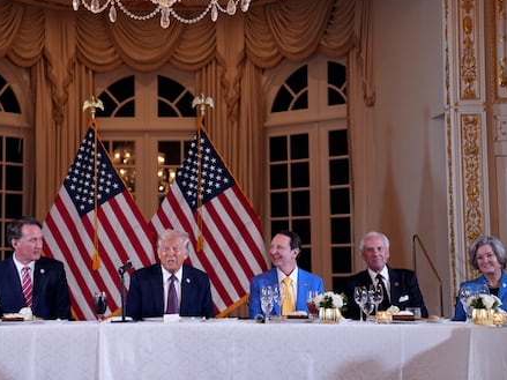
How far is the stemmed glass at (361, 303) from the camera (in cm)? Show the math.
Endpoints: (357, 286), (362, 321)
Actual size ≈ 19.6 cm
Size in pixels = √((362 − 357)² + (321 − 286)²) = 35 px
Focal length ≈ 1060 px
Distance = focal length × actual size / size in pixels = 1060 × 19.6 / 35 = 593.6 cm
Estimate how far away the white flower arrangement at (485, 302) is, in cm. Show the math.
Endpoints: (466, 301), (500, 302)
Actual size ≈ 18.6 cm
Size in pixels = √((500 − 466)² + (302 − 301)²) = 34 px
Distance = focal length × actual size / size in pixels = 1060 × 18.6 / 34 = 579.9 cm
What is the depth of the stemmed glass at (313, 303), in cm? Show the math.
Endpoints: (314, 290), (312, 316)
Actual size ≈ 15.3 cm
Size in pixels = √((314 − 312)² + (316 − 290)²) = 26 px
Distance = focal length × actual size / size in pixels = 1060 × 15.3 / 26 = 623.8 cm
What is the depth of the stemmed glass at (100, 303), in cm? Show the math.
Endpoints: (100, 291), (101, 319)
Actual size ≈ 15.6 cm
Size in pixels = √((101 − 100)² + (319 − 291)²) = 28 px
Distance = focal length × actual size / size in pixels = 1060 × 15.6 / 28 = 590.6 cm
